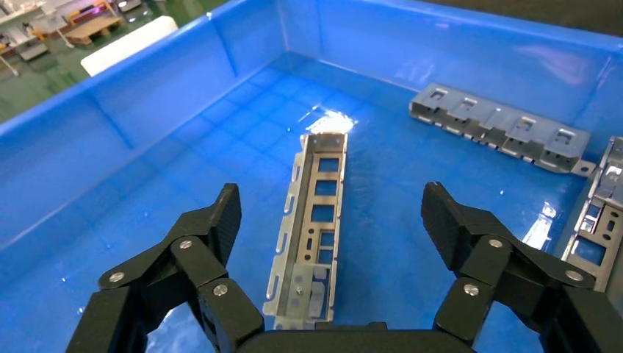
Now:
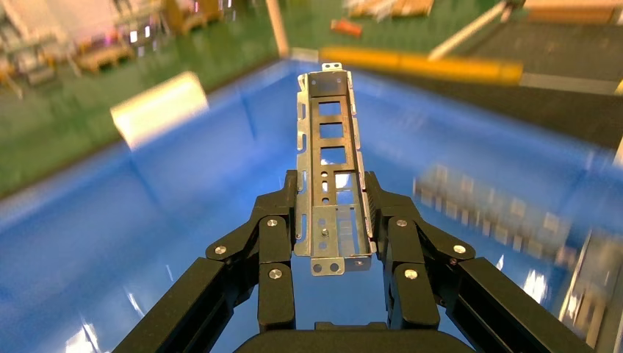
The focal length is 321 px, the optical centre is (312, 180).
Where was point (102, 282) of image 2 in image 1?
[79, 227]
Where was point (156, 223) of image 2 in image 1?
[134, 166]
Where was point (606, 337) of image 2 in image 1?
out of view
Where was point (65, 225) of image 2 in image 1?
[28, 167]
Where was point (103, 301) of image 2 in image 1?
[81, 245]
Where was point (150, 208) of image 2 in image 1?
[124, 149]
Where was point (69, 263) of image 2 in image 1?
[42, 209]
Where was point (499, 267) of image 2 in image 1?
hidden
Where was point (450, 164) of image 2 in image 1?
[452, 76]
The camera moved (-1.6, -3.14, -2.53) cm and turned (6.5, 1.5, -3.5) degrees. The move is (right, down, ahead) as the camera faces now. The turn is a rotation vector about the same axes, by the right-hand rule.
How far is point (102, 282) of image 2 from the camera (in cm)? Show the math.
Same point in image 1: (79, 227)
Lens distortion: small
Without the rotation = (79, 227) rotated by (-6.5, -1.5, 3.5) degrees = (57, 251)
Shift in x = 57 - 102 = -45 px
Pixels from centre = 57 - 312 = -255 px
Depth = (focal length * move right - pixels from centre * move ahead) / shift = (321 * (-1.6) - (-255) * (-2.53)) / (-45) = (-513.6 - 645.15) / (-45) = -1158.75 / (-45) = 25.8 cm
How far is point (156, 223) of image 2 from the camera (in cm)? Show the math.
Same point in image 1: (134, 166)
Lens distortion: small
Without the rotation = (134, 166) rotated by (-6.5, -1.5, 3.5) degrees = (123, 191)
Shift in x = 123 - 156 = -33 px
Pixels from centre = 123 - 312 = -189 px
Depth = (focal length * move right - pixels from centre * move ahead) / shift = (321 * (-1.6) - (-189) * (-2.53)) / (-33) = (-513.6 - 478.17) / (-33) = -991.77 / (-33) = 30.1 cm
